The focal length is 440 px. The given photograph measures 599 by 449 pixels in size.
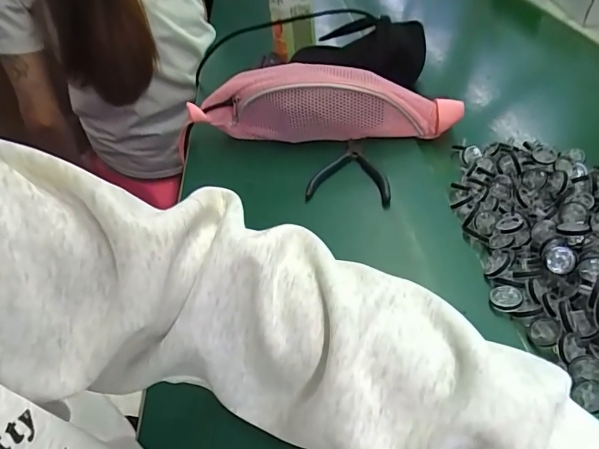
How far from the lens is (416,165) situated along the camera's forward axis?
0.545 metres

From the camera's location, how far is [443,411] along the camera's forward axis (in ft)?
0.656

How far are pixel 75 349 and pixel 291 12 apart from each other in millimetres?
573

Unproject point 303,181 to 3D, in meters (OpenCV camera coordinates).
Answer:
(0.006, -0.053, 0.543)

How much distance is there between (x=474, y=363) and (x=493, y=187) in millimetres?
294

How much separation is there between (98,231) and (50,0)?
0.643m

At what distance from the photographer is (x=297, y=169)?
551 mm

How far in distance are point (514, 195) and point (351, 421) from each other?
32.5 cm

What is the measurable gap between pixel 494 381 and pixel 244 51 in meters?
0.619

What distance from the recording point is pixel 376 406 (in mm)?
218

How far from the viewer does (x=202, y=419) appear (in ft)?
0.987

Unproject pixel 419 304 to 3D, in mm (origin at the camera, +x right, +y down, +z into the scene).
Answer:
(68, 45, 240)

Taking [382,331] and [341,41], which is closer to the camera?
[382,331]

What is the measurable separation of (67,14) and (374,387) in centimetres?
74.0

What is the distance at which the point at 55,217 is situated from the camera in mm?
205

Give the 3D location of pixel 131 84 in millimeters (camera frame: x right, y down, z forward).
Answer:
(-288, -240, 784)

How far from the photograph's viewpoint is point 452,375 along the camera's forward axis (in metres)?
0.209

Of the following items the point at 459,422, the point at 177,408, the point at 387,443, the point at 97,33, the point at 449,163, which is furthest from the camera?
the point at 97,33

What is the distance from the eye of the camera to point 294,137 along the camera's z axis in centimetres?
57.3

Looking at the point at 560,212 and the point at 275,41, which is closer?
the point at 560,212

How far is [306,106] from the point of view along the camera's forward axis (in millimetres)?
542

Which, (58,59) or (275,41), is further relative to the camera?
(58,59)

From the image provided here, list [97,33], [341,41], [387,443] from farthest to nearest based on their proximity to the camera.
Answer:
[97,33] > [341,41] > [387,443]
